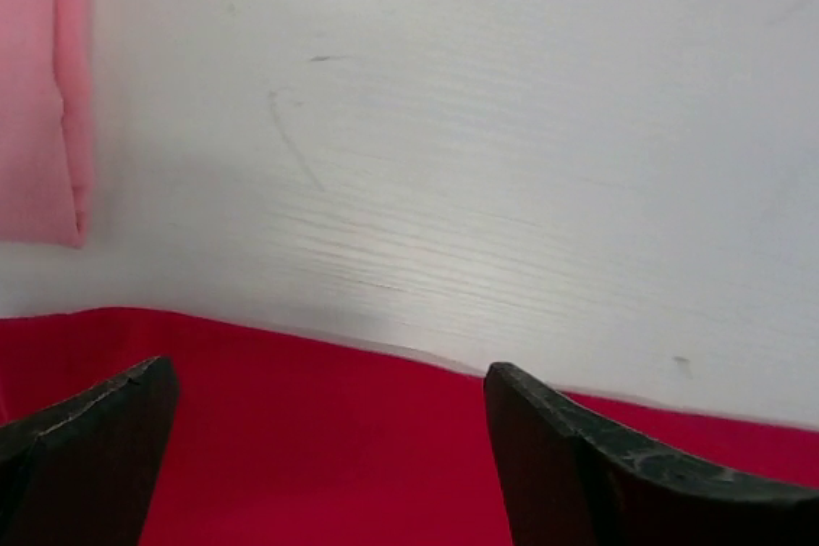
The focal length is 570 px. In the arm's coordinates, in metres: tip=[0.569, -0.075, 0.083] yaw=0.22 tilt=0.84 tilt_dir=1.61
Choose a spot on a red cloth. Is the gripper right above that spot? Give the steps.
Red cloth: pixel (327, 514)
Spot straight below the gripper: (303, 345)
Gap right in the picture ≈ 0.010 m
Gap up in the picture ≈ -0.067 m
Picture right, in the arm's axes = (cos(yaw), sin(yaw)) = (cos(0.22), sin(0.22)) = (0.976, 0.218)
Picture up, in the arm's axes = (-sin(yaw), cos(yaw)) = (-0.218, 0.976)
Move = gap right * picture right + gap up * picture up = 0.010 * (0.976, 0.218) + (-0.067) * (-0.218, 0.976) = (0.024, -0.063) m
Target = tip + move = (0.569, -0.075) + (0.024, -0.063) = (0.593, -0.138) m
Length of the move = sqrt(0.024^2 + (-0.063)^2) = 0.067 m
Lined up (within 0.02 m)? 0.067 >= 0.02, so no
